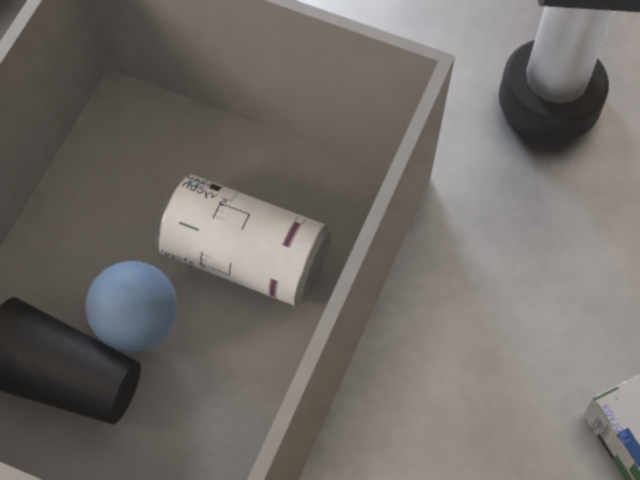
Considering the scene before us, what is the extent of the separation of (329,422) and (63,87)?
0.339 m

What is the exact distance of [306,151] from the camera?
109.4 cm

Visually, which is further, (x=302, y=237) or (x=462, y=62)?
(x=462, y=62)

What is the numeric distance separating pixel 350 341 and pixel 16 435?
25.5 centimetres

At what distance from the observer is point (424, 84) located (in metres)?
0.967

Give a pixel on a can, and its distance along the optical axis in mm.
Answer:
[242,239], 982 mm

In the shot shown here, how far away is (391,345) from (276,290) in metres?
0.102

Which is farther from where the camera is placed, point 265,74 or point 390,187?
point 265,74

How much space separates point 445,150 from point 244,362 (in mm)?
254

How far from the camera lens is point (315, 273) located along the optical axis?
101.0 cm

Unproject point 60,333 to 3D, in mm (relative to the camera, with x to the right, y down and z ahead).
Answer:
(-186, 67, 944)

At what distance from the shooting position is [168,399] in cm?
98.7

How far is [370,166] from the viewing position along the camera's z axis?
1089mm

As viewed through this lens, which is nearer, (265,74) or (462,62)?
(265,74)

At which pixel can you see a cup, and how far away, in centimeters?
(62, 365), 93.1 centimeters

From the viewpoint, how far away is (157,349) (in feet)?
3.301

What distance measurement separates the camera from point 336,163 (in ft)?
3.575

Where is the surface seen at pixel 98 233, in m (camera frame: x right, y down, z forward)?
(-0.176, -0.005, 1.052)

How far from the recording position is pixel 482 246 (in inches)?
41.75
